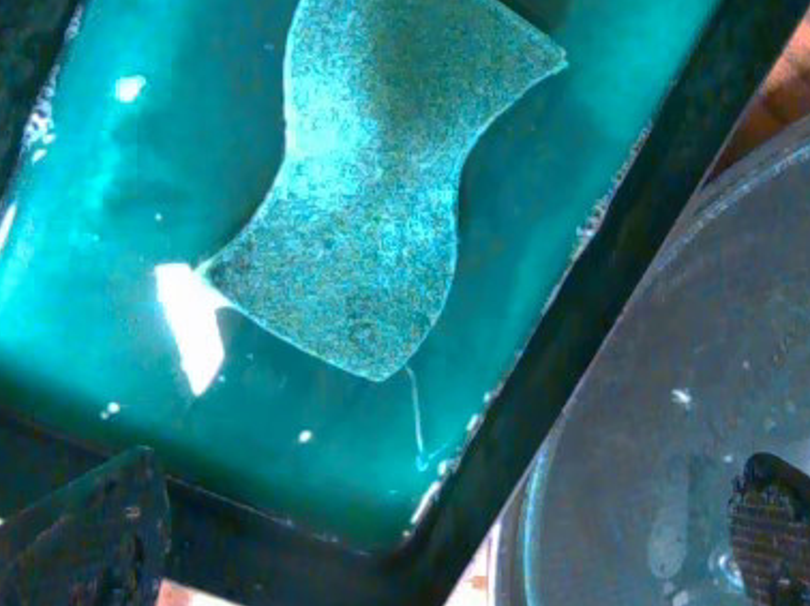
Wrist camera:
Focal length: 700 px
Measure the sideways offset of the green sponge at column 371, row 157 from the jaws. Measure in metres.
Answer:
left 0.025m
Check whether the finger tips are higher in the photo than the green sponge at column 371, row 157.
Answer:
no
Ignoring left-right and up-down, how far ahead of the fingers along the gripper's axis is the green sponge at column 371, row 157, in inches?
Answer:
around 5.4in
